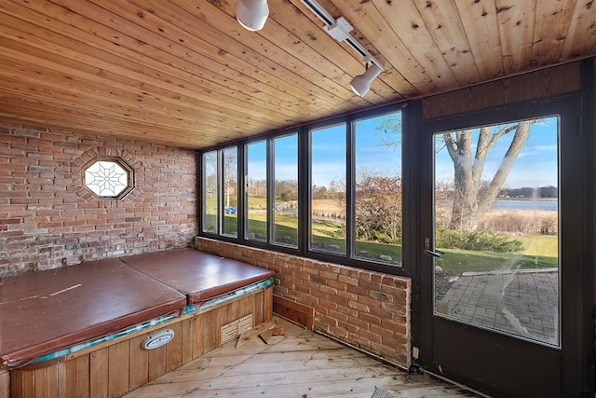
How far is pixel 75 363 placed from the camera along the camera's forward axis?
182 cm

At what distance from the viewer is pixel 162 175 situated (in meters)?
4.34

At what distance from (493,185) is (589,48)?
95 centimetres

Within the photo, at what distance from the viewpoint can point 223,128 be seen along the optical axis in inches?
132

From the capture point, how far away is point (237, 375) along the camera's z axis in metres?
2.27

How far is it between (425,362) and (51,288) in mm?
3586

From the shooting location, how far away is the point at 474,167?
2150 millimetres

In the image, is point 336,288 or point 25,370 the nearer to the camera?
point 25,370

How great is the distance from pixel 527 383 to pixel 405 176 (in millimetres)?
1745

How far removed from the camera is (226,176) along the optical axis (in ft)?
14.3

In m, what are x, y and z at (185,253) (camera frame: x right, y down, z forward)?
(-1.77, 0.87, 4.14)

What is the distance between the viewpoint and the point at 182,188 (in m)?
4.60

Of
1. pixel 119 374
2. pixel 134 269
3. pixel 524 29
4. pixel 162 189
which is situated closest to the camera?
pixel 524 29

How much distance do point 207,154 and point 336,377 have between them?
154 inches

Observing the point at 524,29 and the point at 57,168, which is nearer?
the point at 524,29

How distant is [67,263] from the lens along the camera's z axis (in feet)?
11.3

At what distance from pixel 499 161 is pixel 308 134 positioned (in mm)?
1912

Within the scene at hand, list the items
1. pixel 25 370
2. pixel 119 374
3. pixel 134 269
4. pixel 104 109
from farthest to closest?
pixel 134 269, pixel 104 109, pixel 119 374, pixel 25 370

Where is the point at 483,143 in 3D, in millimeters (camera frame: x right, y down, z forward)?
(1495, -450, 2107)

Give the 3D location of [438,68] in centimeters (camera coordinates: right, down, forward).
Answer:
(97, -91, 182)

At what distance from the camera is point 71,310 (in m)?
2.08

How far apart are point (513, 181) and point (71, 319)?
11.4ft
